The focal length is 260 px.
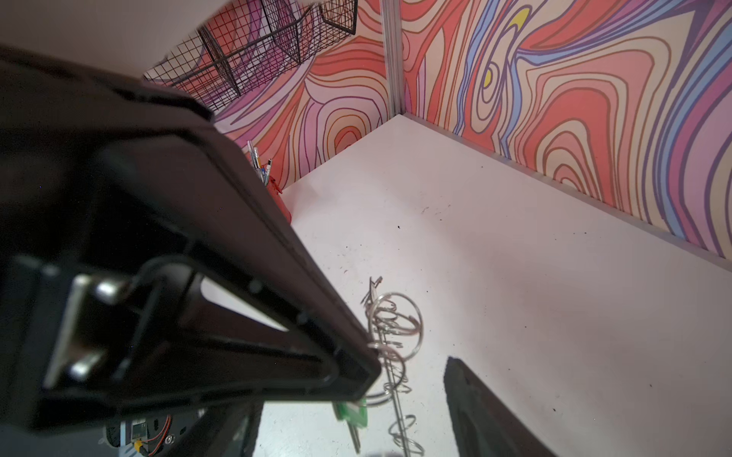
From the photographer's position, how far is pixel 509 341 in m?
0.360

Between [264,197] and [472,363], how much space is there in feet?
1.271

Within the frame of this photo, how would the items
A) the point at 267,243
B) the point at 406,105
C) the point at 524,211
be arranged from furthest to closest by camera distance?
the point at 406,105
the point at 524,211
the point at 267,243

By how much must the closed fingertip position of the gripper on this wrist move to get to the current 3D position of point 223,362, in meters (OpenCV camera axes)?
(-0.035, -0.015, -0.022)

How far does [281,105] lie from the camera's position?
2.020 ft

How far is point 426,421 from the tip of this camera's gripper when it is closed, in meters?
0.313

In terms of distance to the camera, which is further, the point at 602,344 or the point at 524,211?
the point at 524,211

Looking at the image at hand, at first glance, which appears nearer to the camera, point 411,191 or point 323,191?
point 411,191

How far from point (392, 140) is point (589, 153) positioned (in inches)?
16.10

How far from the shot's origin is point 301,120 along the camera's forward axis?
26.15 inches

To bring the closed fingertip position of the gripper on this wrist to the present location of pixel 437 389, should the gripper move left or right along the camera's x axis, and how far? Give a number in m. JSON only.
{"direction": "right", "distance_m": 0.117}

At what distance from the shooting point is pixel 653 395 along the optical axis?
298 millimetres

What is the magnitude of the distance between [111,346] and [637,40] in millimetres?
594

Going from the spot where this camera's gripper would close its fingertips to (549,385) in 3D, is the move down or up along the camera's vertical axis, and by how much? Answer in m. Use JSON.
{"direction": "down", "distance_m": 0.137}

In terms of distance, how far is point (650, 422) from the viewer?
11.25 inches

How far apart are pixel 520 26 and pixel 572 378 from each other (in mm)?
524

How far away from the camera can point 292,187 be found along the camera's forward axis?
66.9 centimetres

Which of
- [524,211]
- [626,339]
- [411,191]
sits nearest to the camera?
[626,339]

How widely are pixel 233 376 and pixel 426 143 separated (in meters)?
0.681

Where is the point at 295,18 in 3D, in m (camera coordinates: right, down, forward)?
(-0.115, -0.405, 0.527)

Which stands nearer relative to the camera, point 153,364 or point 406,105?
point 153,364

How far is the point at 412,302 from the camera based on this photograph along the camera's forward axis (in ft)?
1.380

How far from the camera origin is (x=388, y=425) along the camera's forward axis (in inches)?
13.15

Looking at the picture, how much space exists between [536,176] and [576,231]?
14.2 cm

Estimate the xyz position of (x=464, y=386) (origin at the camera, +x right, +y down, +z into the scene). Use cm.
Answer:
(3.4, 4.5, 7.8)

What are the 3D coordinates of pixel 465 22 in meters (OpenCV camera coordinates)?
(0.233, -0.392, 0.519)

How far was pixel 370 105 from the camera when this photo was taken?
2.458 ft
